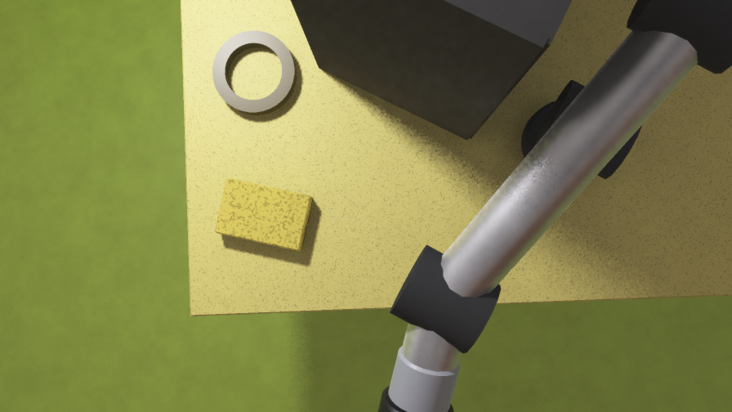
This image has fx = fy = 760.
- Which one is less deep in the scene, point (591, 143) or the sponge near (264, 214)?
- Point (591, 143).
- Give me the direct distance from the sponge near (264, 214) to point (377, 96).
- About 21.8 cm.
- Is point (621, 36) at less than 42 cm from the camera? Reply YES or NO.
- NO.
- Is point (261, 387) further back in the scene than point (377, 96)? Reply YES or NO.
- YES.
